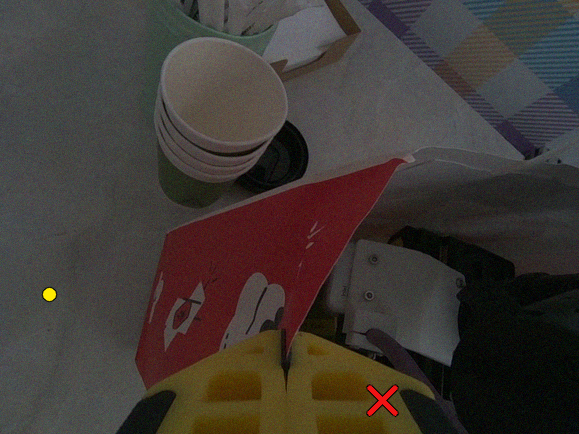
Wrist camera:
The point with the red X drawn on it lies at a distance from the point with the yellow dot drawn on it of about 31.8 cm.
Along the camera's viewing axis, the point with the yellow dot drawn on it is 29.4 cm out.
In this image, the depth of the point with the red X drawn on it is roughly 6.1 cm.
